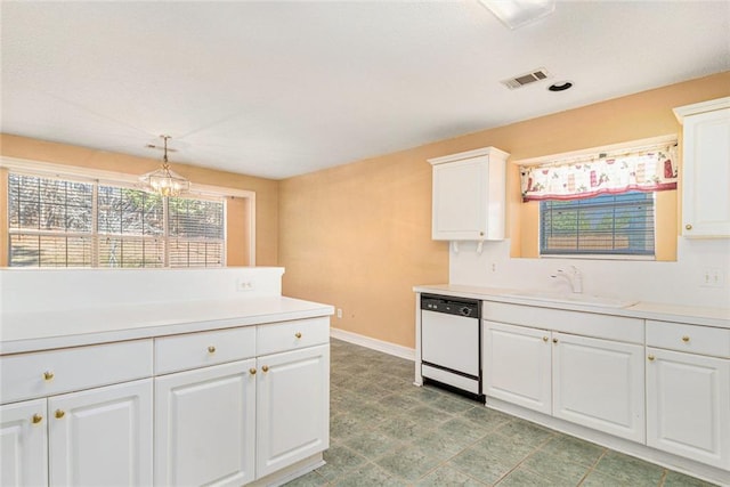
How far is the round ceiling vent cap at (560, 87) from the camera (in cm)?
269.9
